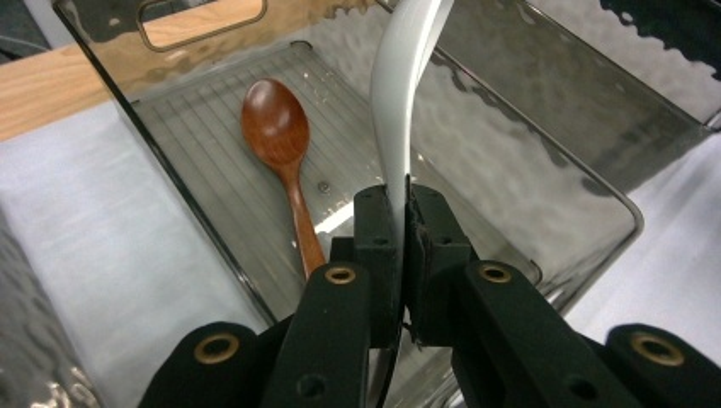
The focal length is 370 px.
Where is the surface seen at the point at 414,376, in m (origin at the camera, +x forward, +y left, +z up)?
(0.187, -0.027, -0.087)

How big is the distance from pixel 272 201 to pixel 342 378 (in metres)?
0.182

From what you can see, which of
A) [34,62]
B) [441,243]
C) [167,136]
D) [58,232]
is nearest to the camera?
[441,243]

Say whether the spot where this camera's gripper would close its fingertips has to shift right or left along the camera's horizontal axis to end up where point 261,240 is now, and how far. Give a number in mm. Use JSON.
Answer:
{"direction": "left", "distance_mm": 66}

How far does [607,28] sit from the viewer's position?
333 mm

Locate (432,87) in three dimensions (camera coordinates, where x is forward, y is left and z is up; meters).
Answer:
(0.219, -0.043, 0.070)

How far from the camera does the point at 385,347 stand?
0.077m

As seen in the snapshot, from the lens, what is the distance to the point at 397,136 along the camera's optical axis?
0.092 metres

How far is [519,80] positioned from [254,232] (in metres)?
0.215

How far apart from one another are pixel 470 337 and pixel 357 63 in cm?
23.0

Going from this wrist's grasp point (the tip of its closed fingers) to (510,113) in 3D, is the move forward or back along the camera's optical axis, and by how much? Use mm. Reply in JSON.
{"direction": "forward", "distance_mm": 73}

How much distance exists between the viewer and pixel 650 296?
0.754 ft

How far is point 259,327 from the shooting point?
18.7 cm

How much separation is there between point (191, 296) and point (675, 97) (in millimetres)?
406

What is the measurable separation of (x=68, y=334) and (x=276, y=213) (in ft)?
0.378

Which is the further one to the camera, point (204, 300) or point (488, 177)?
point (488, 177)

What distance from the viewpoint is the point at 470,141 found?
218mm

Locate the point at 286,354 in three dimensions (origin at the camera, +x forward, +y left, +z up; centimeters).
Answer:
(5.4, 1.1, -2.2)

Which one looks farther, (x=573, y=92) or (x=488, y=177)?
(x=573, y=92)

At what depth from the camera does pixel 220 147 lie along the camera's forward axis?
0.238 m

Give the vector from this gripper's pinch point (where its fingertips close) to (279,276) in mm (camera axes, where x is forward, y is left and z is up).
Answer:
(87, 54, -31)

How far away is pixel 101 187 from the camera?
21.5 cm

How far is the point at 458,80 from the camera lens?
7.94 inches

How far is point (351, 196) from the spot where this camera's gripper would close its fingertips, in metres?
0.122

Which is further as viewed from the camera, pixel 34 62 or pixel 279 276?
pixel 34 62

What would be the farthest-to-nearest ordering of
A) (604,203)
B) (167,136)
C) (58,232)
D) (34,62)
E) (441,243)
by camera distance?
1. (34,62)
2. (167,136)
3. (58,232)
4. (604,203)
5. (441,243)

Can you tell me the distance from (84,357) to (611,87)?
1.053ft
